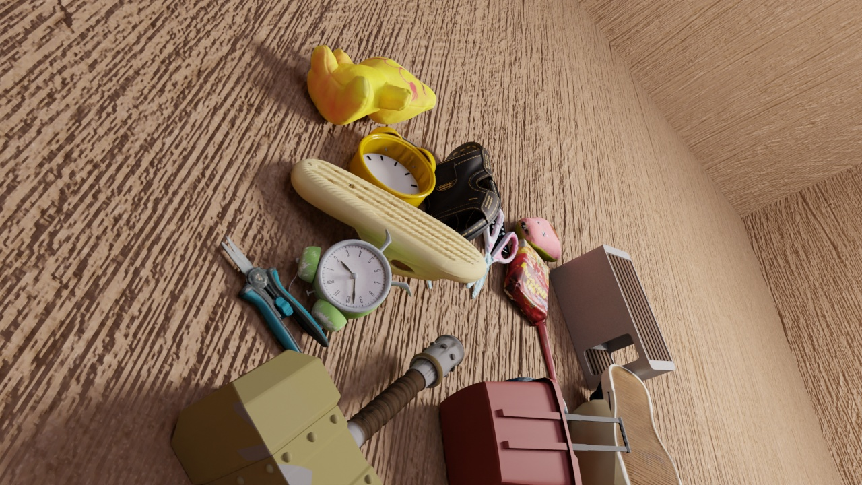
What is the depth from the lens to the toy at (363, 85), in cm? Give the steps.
Edges: (306, 77), (436, 103)
Physical size across the view ~ 18.4 cm
Size in the image = sqrt((436 - 306)**2 + (103 - 77)**2) = 133 px
Focal length ~ 620 px
Depth = focal length * physical size / size in the image = 620 * 18.4 / 133 = 85.8 cm
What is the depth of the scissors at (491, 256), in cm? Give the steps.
Edges: (502, 210), (473, 298)
Physical size across the view ~ 14.2 cm
Size in the image = sqrt((502 - 473)**2 + (298 - 210)**2) = 93 px
Depth = focal length * physical size / size in the image = 620 * 14.2 / 93 = 94.7 cm
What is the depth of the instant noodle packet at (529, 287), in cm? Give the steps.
Edges: (520, 239), (534, 324)
Physical size across the view ~ 14.2 cm
Size in the image = sqrt((534 - 520)**2 + (324 - 239)**2) = 86 px
Depth = focal length * physical size / size in the image = 620 * 14.2 / 86 = 102.4 cm
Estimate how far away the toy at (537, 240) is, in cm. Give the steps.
Edges: (518, 220), (560, 257)
Physical size across the view ~ 10.1 cm
Size in the image = sqrt((560 - 518)**2 + (257 - 220)**2) = 56 px
Depth = focal length * physical size / size in the image = 620 * 10.1 / 56 = 111.8 cm
